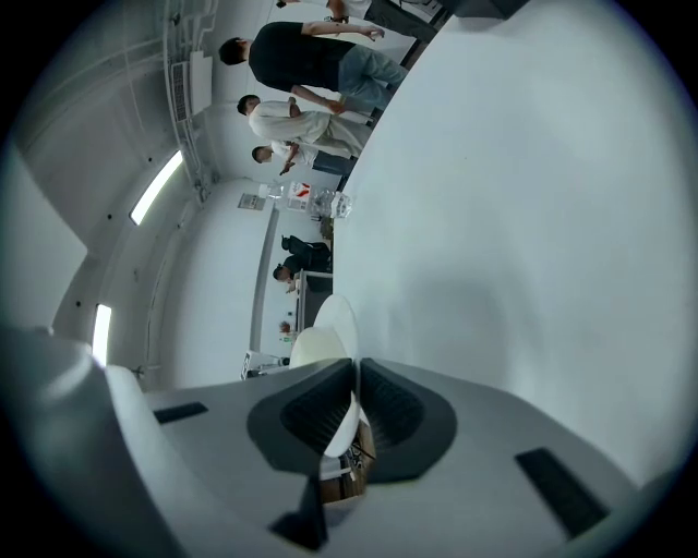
Operator: Range to pixel [275, 147] (m)? Just the number.
Robot: 1.79
Operator: Range to pixel [388, 199] (m)? Just the number.
Robot: 0.23
Operator: Range to pixel [454, 283] (m)? Just the number.
Robot: 0.13
Operator: Range to pixel [309, 290] (m)? Just the number.
Robot: 2.83
